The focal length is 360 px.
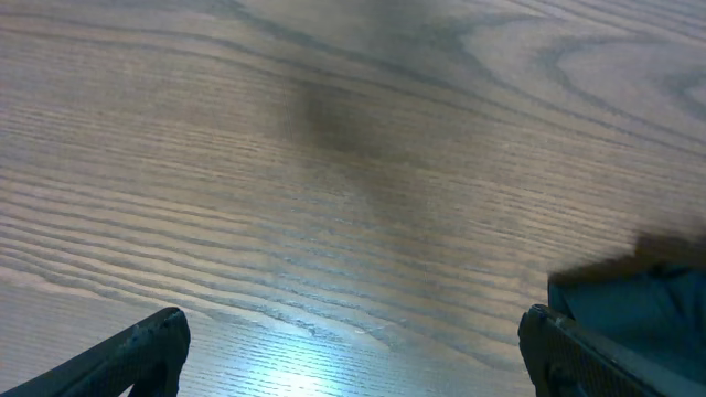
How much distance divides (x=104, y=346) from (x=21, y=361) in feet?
0.933

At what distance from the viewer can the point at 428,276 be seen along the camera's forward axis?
27.6cm

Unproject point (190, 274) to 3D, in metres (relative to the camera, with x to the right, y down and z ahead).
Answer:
(-0.125, 0.057, 0.269)

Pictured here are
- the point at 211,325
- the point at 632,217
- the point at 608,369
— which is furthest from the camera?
the point at 632,217

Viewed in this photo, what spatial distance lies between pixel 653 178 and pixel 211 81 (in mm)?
367

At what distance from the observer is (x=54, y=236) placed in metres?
0.267

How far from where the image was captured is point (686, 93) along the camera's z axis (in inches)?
11.74

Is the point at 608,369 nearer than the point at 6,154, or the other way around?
the point at 608,369

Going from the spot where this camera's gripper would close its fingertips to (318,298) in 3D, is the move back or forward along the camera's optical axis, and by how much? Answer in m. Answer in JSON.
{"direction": "forward", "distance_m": 0.176}

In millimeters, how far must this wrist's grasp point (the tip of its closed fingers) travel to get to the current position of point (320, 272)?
181

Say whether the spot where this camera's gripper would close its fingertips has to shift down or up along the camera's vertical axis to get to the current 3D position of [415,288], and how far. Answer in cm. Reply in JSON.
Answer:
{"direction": "down", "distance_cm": 3.5}

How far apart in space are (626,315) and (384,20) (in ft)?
0.983

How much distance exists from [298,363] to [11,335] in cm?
20.9

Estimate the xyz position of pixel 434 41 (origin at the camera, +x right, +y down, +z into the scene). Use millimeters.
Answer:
(64, -130, 295)

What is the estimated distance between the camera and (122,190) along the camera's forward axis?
0.896 ft

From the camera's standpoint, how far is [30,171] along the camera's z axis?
0.272 meters

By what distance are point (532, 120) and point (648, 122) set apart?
0.325 feet

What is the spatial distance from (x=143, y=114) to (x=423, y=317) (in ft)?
0.881

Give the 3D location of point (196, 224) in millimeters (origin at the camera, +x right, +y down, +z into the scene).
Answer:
(-122, 20, 273)

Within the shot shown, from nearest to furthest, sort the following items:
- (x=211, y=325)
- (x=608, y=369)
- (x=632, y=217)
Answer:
1. (x=608, y=369)
2. (x=211, y=325)
3. (x=632, y=217)

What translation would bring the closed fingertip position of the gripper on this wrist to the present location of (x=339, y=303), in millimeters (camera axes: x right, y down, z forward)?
(-12, 46, 176)

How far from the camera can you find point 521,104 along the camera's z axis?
0.959ft

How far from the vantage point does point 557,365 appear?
77 millimetres

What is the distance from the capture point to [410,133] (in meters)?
0.286

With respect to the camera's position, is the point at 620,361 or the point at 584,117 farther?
the point at 584,117

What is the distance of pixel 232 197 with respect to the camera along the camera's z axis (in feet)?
0.905

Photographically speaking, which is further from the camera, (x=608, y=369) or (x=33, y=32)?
(x=33, y=32)
